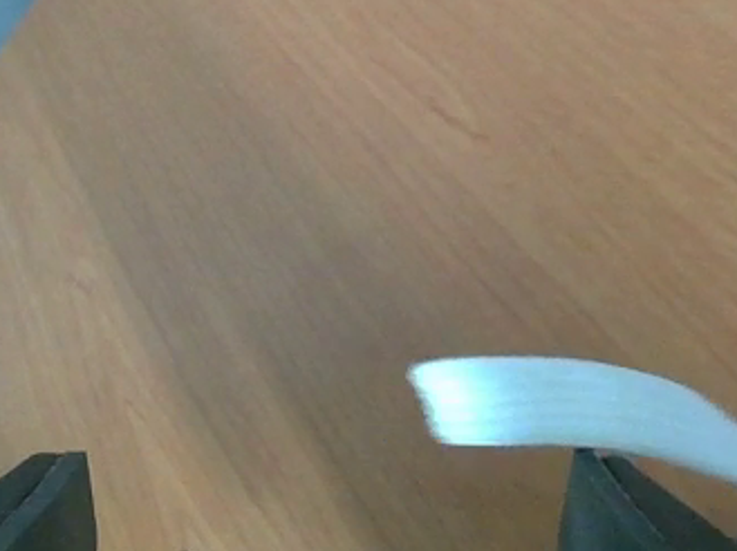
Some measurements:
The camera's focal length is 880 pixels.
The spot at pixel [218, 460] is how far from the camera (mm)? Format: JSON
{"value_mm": 368}
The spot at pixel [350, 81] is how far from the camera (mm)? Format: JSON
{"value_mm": 362}
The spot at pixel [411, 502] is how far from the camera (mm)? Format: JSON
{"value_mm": 311}
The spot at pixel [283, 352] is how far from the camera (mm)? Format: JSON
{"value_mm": 358}
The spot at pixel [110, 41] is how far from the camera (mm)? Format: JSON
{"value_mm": 474}
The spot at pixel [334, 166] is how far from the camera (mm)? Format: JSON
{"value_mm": 359}
